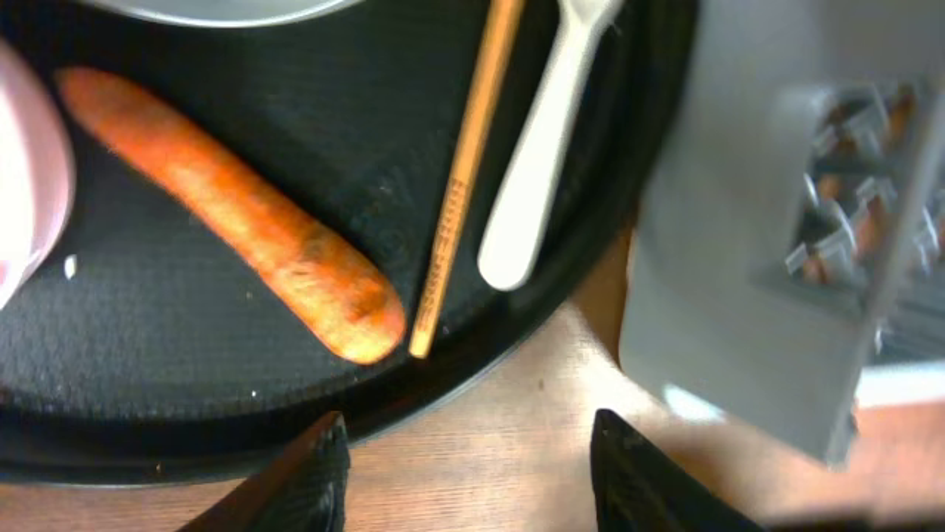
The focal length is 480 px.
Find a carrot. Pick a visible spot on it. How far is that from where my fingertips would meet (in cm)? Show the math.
Where the fingertips would meet: at (468, 437), depth ≈ 9.5 cm
Carrot: at (327, 281), depth ≈ 15.9 cm
Forward = object depth - fingertip depth = 15.9 - 9.5 = 6.4 cm
Right of the fingertips ≈ -4.8 cm
Down from the fingertips ≈ -2.9 cm
Total distance = sqrt(forward^2 + right^2 + down^2) = sqrt(6.4^2 + (-4.8)^2 + (-2.9)^2) = 8.5 cm
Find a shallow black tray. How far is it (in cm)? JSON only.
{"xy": [166, 370], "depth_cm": 18.0}
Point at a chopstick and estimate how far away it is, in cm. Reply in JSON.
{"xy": [499, 31], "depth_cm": 17.4}
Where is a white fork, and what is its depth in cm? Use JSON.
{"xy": [513, 237], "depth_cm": 19.3}
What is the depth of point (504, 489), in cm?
23.7
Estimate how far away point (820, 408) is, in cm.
13.7
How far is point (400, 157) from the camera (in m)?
0.18
